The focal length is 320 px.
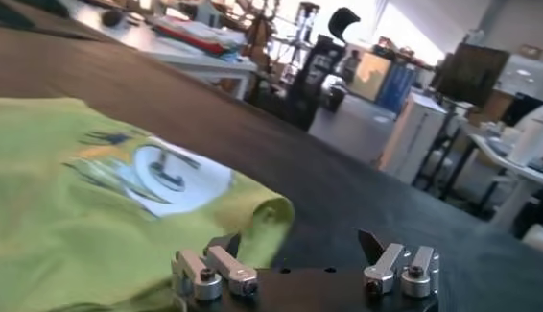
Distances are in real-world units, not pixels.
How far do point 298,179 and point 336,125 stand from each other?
13.472ft

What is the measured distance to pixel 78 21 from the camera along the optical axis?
913 millimetres

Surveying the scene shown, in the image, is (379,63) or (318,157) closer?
(318,157)

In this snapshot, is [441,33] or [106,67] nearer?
[106,67]

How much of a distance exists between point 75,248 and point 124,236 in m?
0.03

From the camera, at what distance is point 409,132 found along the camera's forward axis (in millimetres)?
1106

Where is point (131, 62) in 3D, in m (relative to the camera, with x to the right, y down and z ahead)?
(-0.296, -0.197, 0.690)

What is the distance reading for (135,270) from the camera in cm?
18.6

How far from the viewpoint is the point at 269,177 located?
40.0 centimetres

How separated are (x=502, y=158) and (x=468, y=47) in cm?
109.5

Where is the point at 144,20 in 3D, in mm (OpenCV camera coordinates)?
(-537, -572, 1374)

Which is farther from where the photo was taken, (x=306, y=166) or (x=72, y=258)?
(x=306, y=166)

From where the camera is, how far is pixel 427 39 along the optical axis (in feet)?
23.17

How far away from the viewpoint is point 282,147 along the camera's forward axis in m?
0.51

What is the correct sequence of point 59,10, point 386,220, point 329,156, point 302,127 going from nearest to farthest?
1. point 386,220
2. point 329,156
3. point 59,10
4. point 302,127

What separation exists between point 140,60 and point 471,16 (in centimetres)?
797.1

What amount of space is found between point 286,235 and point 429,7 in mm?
8158

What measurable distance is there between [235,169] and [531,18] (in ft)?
27.31

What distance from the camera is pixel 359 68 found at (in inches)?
312.73

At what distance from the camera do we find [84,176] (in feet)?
0.72

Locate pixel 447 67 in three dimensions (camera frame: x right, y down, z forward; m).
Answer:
(1.140, -0.570, 1.999)

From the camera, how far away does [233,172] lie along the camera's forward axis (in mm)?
280

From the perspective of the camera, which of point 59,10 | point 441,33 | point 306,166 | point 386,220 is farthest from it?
point 441,33
